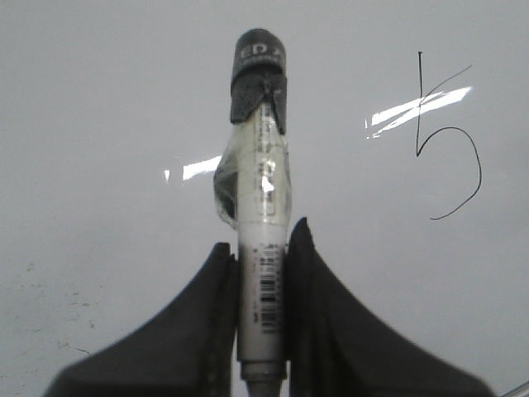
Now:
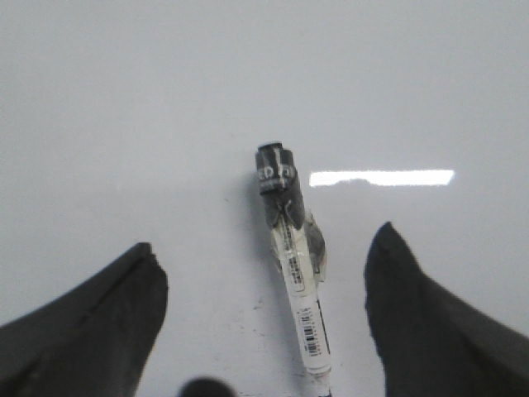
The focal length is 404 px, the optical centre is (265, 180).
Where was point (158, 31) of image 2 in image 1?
out of view
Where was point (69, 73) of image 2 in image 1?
out of view
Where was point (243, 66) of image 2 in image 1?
out of view
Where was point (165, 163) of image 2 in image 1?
out of view
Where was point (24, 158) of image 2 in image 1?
out of view
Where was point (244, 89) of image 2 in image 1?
out of view
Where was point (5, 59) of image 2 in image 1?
out of view
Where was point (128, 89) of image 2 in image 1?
out of view
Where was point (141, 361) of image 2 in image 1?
on the gripper
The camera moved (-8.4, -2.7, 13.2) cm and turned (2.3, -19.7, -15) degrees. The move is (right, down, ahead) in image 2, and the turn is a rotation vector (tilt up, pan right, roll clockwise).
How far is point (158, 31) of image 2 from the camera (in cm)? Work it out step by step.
Same point in image 1: out of view, so can't triangulate
Estimated depth ~ 24.1 cm
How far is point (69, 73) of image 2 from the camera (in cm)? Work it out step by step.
Same point in image 1: out of view, so can't triangulate
Estimated depth ~ 24.1 cm
